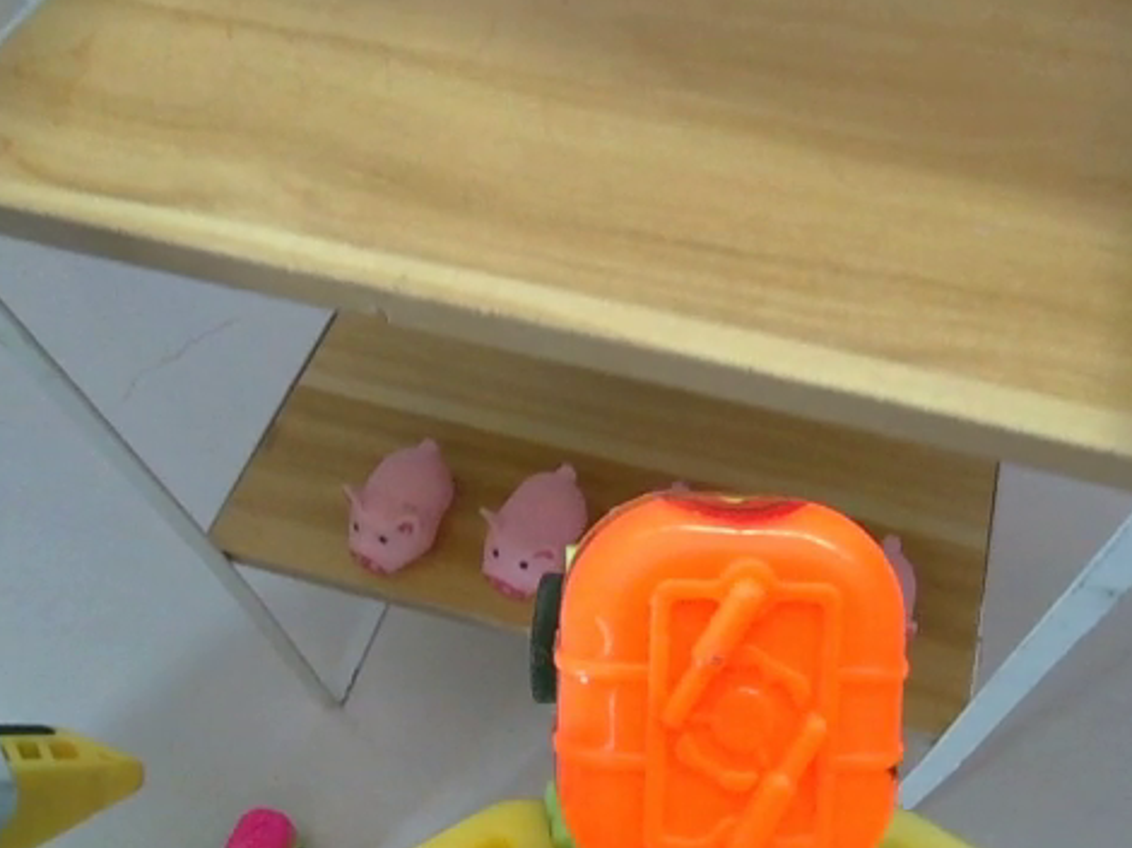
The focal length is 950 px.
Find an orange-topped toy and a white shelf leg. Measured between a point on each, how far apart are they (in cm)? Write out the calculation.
Orange-topped toy: pixel (730, 627), depth ≈ 6.3 cm
White shelf leg: pixel (56, 389), depth ≈ 26.3 cm
Difference in the image plane ≈ 18.5 cm
Depth difference = 26.3 − 6.3 = 20.0 cm
Distance = √(difference in the image plane² + depth difference²) = √(18.5² + 20.0²) = 27.2 cm
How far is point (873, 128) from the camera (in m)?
0.223
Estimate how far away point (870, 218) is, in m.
0.208
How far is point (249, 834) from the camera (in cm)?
42.6
